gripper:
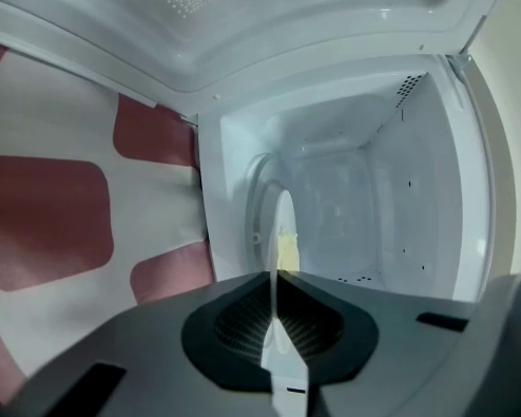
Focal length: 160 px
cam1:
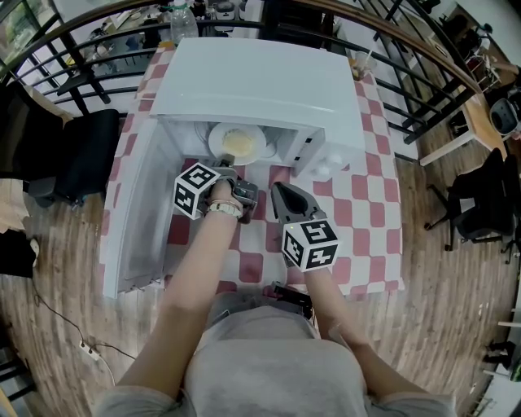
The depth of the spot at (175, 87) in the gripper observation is 3 in.
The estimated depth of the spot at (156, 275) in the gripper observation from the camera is 4 in.
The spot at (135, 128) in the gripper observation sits 4 in from the camera.
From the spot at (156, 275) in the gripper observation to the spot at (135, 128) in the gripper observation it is 5 in.
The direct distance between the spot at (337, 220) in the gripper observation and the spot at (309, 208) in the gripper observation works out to 3 in.
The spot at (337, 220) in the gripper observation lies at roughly 13 in from the camera.
